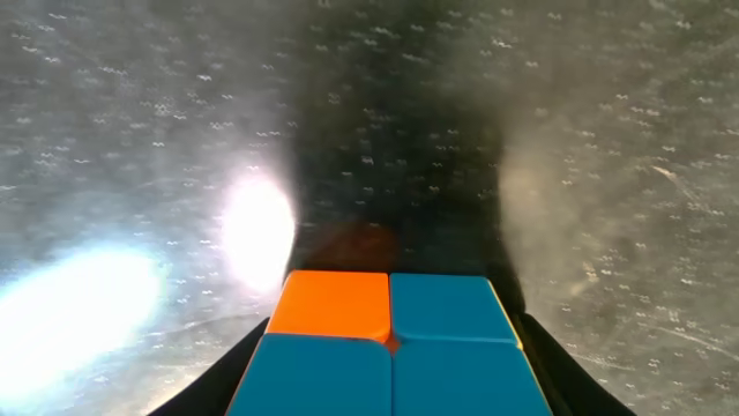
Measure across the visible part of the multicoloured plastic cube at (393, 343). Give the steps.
Actual size ≈ 5.1 cm
Edge pixels: (260, 343), (520, 343)
Size in pixels = 520 - 260 = 260 px
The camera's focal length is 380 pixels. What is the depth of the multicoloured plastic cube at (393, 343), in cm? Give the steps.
Distance = focal length · actual size / size in pixels = 380 · 5.1 / 260 = 7.5 cm
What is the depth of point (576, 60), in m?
0.078
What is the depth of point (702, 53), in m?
0.076
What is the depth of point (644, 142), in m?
0.083
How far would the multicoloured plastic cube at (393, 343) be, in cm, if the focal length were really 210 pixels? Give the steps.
Distance = focal length · actual size / size in pixels = 210 · 5.1 / 260 = 4.1 cm
